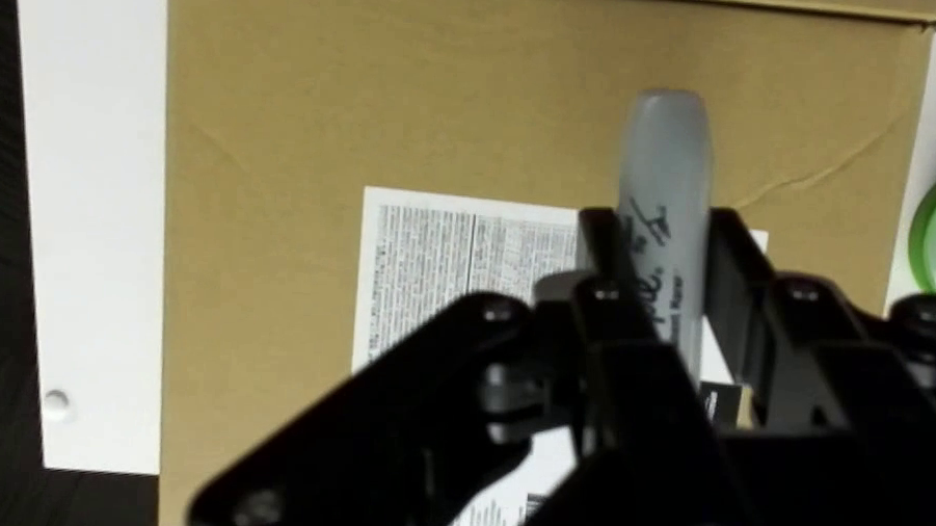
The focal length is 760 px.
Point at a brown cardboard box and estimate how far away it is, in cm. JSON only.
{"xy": [392, 62], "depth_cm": 25.0}
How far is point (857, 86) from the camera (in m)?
0.249
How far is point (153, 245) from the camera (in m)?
0.352
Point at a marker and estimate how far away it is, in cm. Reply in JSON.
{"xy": [669, 148], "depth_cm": 15.8}
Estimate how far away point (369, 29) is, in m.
0.249
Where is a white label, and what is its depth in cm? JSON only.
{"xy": [452, 246], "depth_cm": 26.0}
